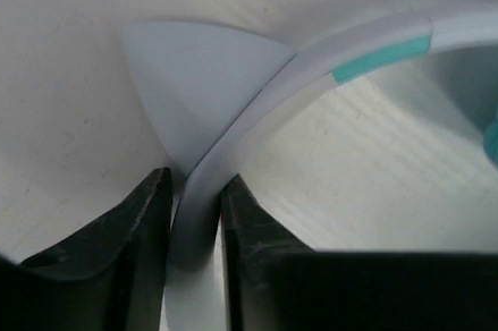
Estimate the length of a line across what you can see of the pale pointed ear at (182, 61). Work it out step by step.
Actual span ~ 4.1 cm
Edges: (139, 23), (240, 112)
Apparent span = sqrt((240 - 139)**2 + (112 - 23)**2) = 135 px
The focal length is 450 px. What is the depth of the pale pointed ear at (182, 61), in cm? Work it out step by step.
Distance from the camera = focal length * actual span / apparent span = 450 * 4.1 / 135 = 13.7 cm
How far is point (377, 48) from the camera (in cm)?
11.8
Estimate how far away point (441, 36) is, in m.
0.117
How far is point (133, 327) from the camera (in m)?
0.095
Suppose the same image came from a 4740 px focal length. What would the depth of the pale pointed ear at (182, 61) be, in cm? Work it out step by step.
Distance from the camera = focal length * actual span / apparent span = 4740 * 4.1 / 135 = 144.0 cm
